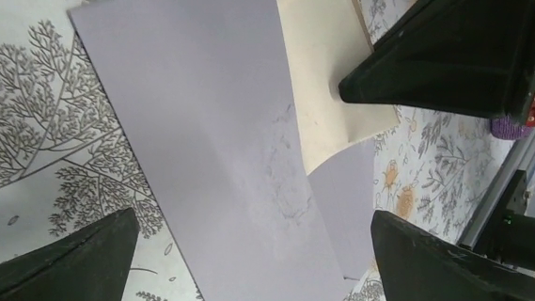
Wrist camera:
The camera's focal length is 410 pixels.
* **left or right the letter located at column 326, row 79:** right
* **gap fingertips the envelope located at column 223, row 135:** 2.2 inches
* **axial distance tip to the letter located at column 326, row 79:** 3.7 inches
